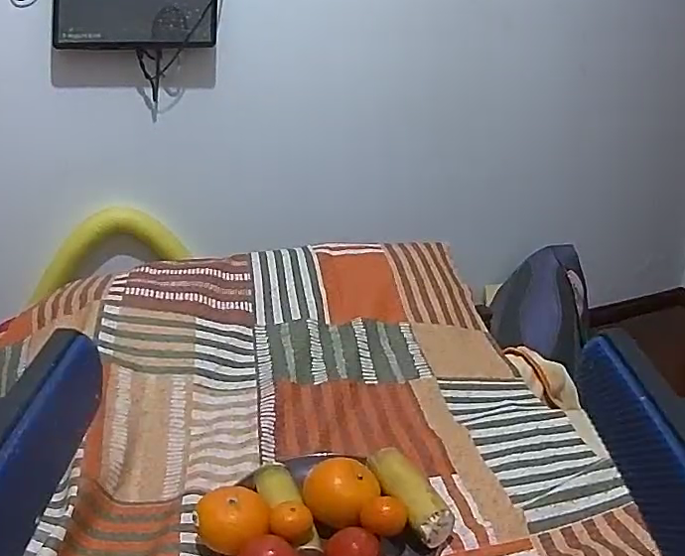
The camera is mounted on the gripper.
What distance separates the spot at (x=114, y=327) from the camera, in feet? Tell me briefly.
Looking through the camera, the spot at (x=114, y=327) is about 2.3 feet away.
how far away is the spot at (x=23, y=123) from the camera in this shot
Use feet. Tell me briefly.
The camera is separated from the spot at (x=23, y=123) by 4.3 feet.
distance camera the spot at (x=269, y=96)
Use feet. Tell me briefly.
From the viewpoint of this photo, the spot at (x=269, y=96) is 4.8 feet away.
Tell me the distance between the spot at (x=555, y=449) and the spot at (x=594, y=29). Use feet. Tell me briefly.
As the crow flies, the spot at (x=555, y=449) to the spot at (x=594, y=29) is 5.1 feet.
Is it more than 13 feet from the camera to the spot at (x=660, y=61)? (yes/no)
No.
